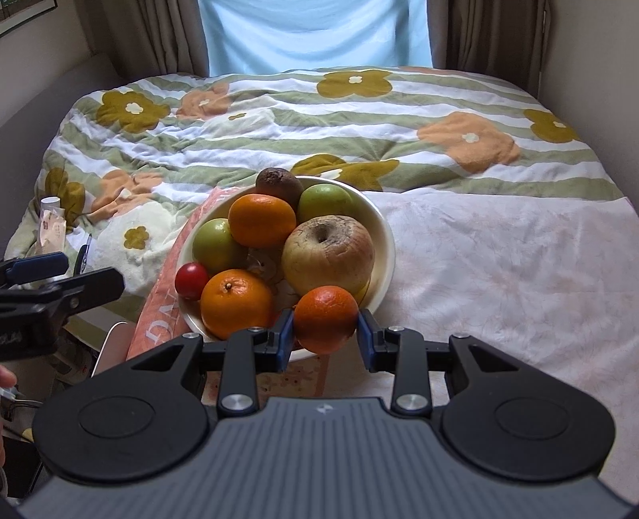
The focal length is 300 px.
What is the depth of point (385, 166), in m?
0.646
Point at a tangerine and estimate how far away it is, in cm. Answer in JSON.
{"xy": [324, 316], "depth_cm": 13.0}
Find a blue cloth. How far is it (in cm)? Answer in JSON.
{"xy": [251, 36], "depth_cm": 122.3}
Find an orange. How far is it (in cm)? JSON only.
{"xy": [236, 300], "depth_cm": 21.3}
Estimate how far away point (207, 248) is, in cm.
25.4
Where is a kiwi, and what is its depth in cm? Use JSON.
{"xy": [278, 183], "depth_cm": 27.2}
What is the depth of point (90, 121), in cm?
80.5
